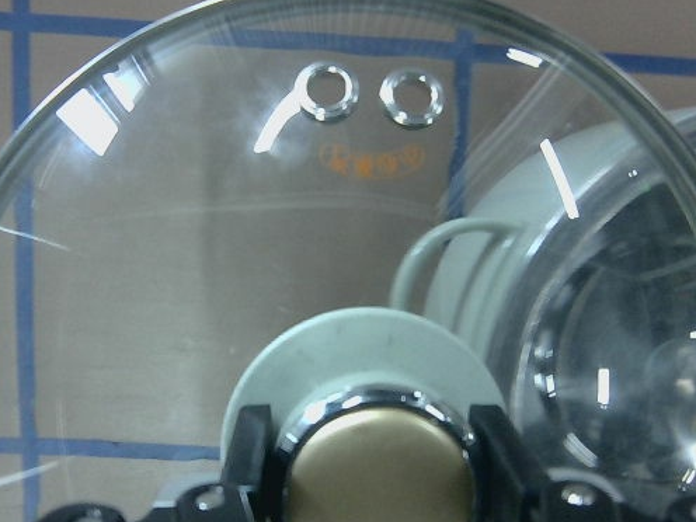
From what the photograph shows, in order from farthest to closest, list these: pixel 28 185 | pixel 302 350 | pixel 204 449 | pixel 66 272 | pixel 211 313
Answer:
pixel 204 449, pixel 211 313, pixel 66 272, pixel 28 185, pixel 302 350

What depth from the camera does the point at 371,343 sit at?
0.477ft

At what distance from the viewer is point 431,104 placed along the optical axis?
25.9 cm

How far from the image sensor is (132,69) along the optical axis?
0.191 m

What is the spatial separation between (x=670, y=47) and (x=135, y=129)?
0.297 meters

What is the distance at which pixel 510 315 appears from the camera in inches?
8.25

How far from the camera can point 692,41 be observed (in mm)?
368

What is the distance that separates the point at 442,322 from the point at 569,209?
54mm

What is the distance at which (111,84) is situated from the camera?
19.0 centimetres

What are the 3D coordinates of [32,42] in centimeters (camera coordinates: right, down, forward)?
(-17.0, -11.8, 35.2)

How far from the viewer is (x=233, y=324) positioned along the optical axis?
38.3 centimetres

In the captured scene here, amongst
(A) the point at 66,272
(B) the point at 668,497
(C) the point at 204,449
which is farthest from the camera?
(C) the point at 204,449

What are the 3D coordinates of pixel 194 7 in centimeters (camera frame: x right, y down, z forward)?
(-4.3, -7.0, 18.4)

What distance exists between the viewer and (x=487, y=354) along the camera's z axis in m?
0.210

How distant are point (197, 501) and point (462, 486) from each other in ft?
0.168

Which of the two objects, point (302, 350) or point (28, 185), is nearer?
point (302, 350)

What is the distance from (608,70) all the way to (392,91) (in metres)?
0.079

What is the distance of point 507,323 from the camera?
210 millimetres

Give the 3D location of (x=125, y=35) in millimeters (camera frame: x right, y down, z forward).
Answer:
(-120, -122, 355)

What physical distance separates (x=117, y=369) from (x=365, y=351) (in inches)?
10.82

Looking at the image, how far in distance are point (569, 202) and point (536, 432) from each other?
0.079 m

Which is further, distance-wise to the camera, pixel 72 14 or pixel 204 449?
pixel 204 449
